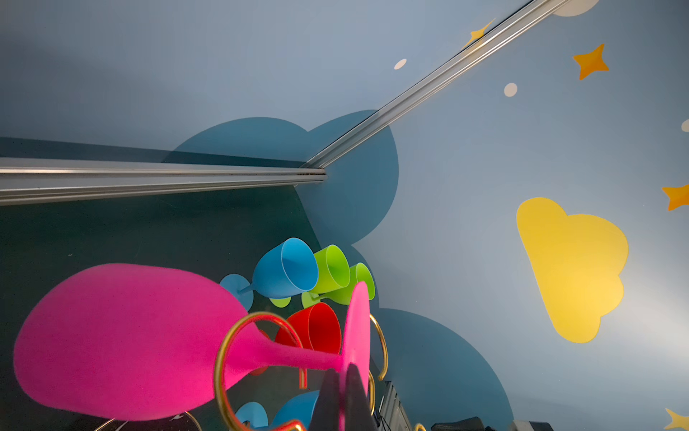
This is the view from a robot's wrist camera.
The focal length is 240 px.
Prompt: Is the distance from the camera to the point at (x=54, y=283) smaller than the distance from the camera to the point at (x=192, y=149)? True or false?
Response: True

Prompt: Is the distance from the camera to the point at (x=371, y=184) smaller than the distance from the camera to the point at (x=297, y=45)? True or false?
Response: False

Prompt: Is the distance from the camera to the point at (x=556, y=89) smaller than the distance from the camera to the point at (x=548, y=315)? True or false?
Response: True

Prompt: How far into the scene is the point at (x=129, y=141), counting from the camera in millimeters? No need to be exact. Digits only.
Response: 313

